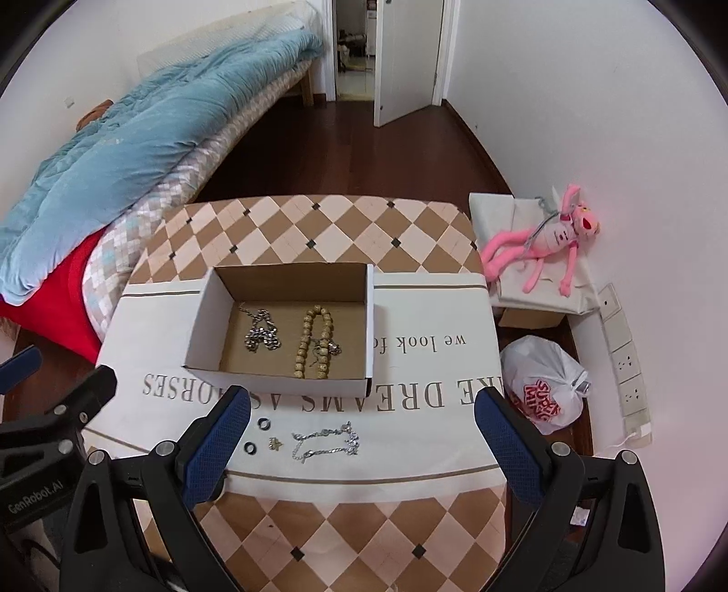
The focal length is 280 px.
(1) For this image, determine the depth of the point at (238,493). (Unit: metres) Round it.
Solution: It's about 0.23 metres away.
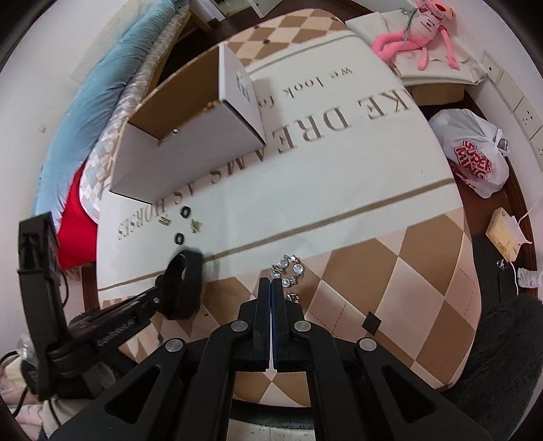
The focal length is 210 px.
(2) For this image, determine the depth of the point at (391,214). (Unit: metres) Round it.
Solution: It's about 0.14 metres away.
